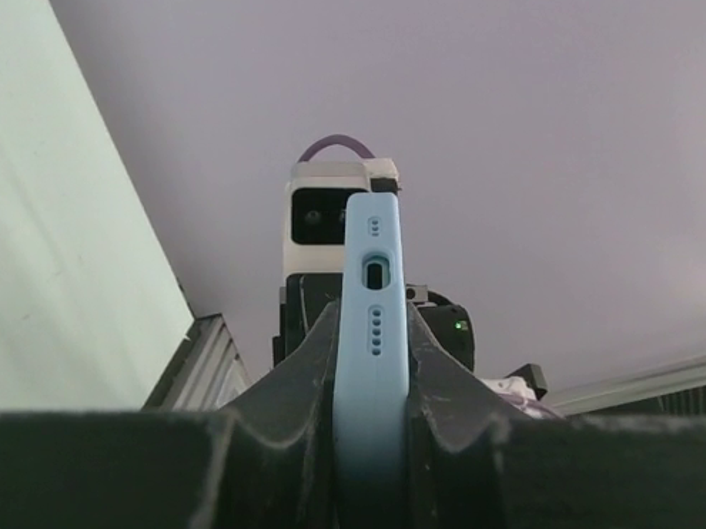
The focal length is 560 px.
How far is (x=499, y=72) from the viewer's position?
71.0 centimetres

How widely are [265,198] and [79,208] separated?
10.45 inches

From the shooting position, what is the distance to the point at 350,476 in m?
0.087

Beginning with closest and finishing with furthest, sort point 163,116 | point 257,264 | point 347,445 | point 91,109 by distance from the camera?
point 347,445, point 91,109, point 163,116, point 257,264

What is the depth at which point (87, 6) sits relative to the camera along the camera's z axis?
0.697m

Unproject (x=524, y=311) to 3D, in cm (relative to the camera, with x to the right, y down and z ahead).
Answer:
(26.7, 7.3, 86.0)

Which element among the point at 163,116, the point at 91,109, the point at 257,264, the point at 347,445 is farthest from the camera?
the point at 257,264

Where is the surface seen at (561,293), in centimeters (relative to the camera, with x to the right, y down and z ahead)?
(32.0, 4.4, 84.4)

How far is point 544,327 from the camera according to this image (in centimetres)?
87.2

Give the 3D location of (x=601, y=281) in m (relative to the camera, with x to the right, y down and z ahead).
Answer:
(0.379, 0.026, 0.833)

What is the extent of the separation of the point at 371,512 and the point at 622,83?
0.767 m

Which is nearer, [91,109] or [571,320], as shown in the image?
[91,109]

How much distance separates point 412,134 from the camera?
0.750m

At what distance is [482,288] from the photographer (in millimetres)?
846

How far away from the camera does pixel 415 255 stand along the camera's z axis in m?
0.826

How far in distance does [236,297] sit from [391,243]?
30.29 inches

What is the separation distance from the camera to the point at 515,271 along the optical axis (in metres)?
0.831

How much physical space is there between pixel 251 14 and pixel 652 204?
61.1 centimetres

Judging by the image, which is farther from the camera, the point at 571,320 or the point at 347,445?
the point at 571,320

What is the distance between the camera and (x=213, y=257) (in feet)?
2.754

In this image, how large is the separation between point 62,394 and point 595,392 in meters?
0.777

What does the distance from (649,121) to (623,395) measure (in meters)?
0.450

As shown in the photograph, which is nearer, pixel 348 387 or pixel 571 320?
pixel 348 387
